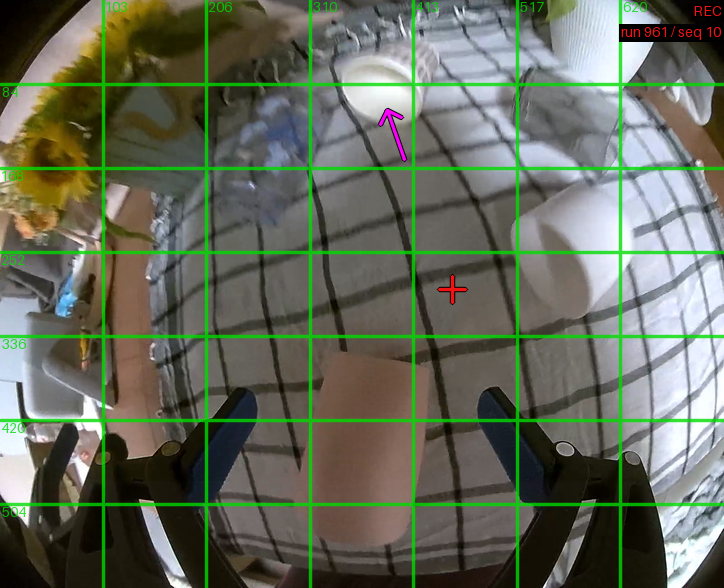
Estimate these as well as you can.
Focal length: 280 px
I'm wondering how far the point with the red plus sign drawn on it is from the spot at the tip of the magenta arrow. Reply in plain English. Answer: Looks like 16.9 centimeters.
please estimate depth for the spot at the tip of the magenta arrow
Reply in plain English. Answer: Looks like 20.1 centimeters.
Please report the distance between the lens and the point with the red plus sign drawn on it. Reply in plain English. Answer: Approximately 18.3 centimeters.
